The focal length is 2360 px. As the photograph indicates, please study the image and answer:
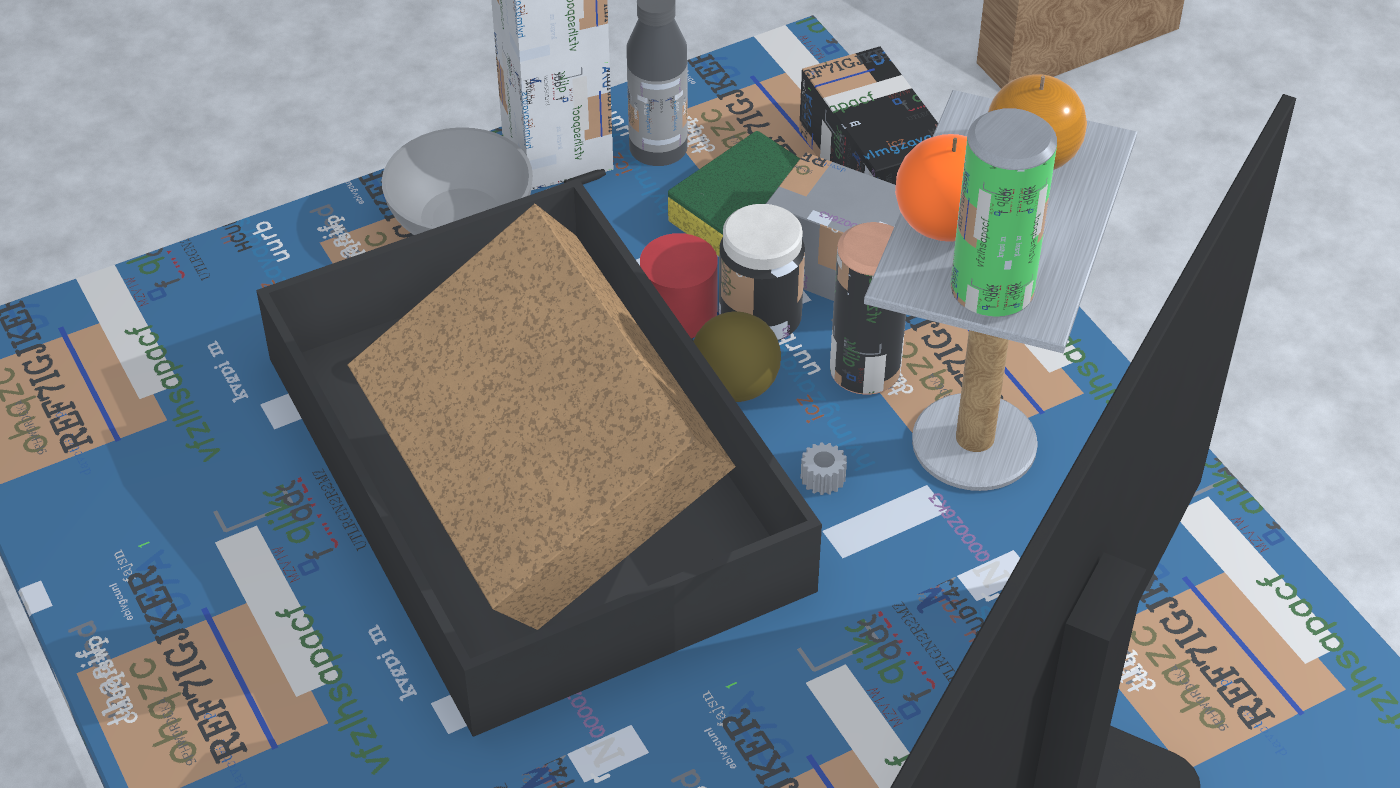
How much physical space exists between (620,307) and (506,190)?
1.022 feet

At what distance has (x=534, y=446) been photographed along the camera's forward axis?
1.549 metres

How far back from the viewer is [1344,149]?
3187 mm

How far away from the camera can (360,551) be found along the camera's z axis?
1.657 metres

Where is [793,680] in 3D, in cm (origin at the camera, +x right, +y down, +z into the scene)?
(6.3, 19.2, 158.4)

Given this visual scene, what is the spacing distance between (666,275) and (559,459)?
26.7 centimetres

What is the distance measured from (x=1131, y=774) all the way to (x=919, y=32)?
1977 mm

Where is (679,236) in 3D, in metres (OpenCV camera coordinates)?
(-0.016, -0.119, 1.788)

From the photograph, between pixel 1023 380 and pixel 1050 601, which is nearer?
pixel 1050 601

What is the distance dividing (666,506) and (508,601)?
12.0 cm

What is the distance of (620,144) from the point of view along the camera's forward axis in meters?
1.940

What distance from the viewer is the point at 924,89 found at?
326.8 cm

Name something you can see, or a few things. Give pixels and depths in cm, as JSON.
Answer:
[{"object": "bowl", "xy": [453, 177], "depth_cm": 189.7}, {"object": "can", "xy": [1002, 211], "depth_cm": 141.0}]

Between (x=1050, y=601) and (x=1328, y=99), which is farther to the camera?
(x=1328, y=99)

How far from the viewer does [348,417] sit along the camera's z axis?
173.6cm

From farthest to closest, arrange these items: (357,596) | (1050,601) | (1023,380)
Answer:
(1023,380) > (357,596) > (1050,601)

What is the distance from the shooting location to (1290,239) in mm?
3071

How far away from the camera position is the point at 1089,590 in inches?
50.60
